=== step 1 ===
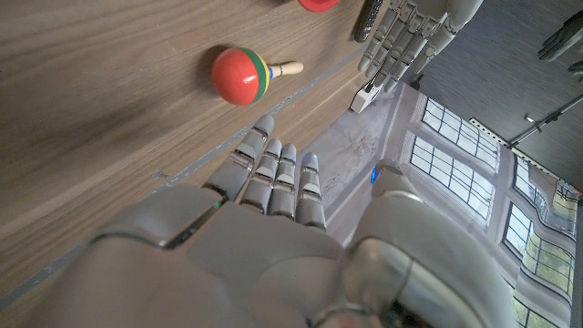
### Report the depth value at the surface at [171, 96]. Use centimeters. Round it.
~21 cm

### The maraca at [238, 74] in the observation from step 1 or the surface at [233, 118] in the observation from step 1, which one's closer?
the maraca at [238, 74] in the observation from step 1

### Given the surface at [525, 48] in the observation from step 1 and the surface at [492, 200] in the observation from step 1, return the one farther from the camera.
the surface at [525, 48] in the observation from step 1

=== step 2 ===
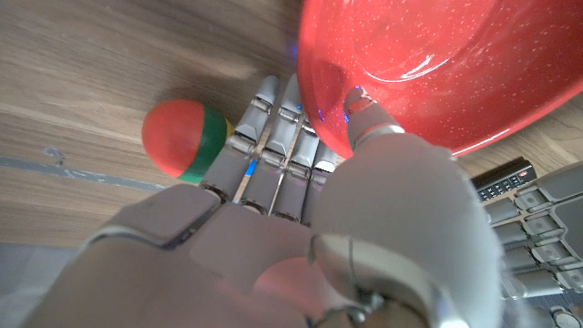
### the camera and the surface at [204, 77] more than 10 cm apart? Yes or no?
yes

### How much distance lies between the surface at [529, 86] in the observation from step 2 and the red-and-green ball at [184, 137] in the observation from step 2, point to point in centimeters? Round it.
~22 cm

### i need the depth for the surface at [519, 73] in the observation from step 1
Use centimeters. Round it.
~136 cm

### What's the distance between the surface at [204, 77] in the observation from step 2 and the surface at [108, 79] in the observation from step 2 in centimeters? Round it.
~7 cm

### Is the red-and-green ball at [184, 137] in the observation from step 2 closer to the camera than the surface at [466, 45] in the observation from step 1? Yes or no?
yes

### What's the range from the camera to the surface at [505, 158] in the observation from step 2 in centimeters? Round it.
~25 cm

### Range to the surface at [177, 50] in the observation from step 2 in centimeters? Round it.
~13 cm

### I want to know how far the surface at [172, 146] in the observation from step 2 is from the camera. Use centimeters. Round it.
~13 cm

